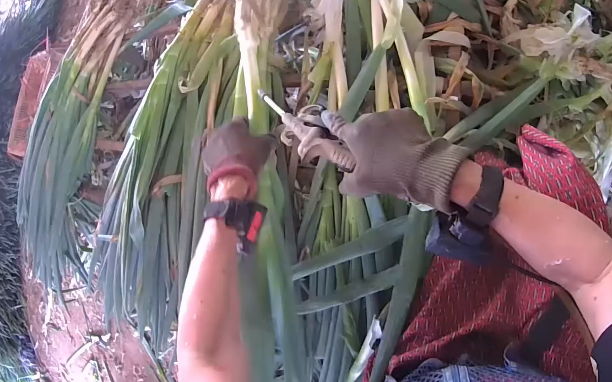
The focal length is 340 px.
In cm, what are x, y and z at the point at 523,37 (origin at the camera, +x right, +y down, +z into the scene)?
(43.8, -28.4, 51.7)

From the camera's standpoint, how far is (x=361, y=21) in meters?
0.587

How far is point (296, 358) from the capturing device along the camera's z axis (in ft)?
1.640

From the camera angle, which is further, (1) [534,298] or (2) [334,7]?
(2) [334,7]

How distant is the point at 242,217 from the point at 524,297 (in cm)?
36.5

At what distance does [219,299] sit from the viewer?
33.2cm

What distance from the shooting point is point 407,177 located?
0.304 m

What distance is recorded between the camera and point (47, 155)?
81.7 centimetres

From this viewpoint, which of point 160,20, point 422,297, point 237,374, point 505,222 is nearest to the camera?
point 505,222

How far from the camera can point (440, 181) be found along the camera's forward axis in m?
0.285

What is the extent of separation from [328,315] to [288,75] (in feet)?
1.461

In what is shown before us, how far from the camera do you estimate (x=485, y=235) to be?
0.285 meters

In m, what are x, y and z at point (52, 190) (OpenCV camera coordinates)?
(-0.765, 0.016, 0.827)

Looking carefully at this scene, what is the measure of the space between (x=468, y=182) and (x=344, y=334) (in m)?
0.340

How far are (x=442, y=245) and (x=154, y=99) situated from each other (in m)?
0.564

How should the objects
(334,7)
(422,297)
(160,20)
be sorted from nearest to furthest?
(422,297), (334,7), (160,20)

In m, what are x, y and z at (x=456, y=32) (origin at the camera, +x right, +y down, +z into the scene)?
(0.278, -0.275, 0.522)

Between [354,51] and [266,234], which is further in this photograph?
[354,51]

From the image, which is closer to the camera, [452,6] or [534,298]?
[534,298]

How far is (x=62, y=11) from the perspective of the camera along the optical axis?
66.24 inches

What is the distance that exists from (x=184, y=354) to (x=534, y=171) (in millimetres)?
439

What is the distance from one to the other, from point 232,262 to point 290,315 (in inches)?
7.07

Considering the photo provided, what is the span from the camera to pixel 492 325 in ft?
1.147
